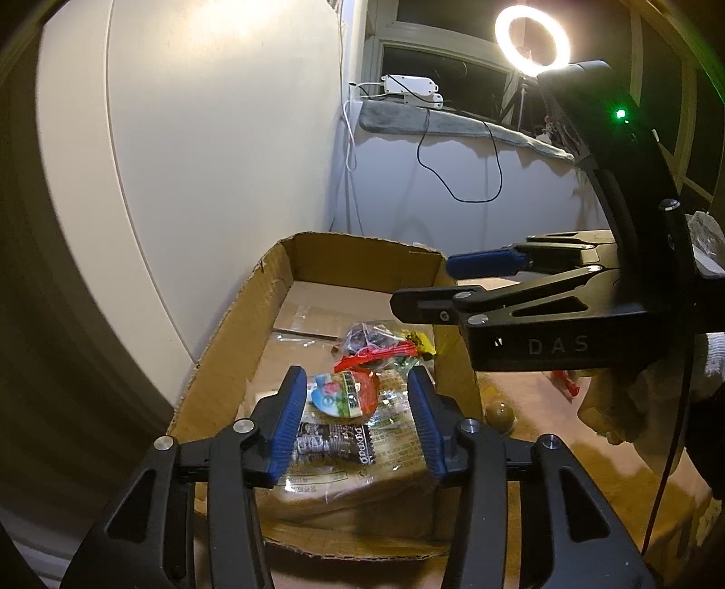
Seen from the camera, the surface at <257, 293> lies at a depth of 22.7 centimetres.
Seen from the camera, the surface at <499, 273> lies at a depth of 15.8 centimetres.
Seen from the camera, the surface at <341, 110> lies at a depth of 53.9 centimetres.
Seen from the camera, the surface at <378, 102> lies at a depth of 53.3 centimetres.
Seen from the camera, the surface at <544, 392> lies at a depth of 22.0 centimetres.
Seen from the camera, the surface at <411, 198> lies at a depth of 69.2 centimetres.
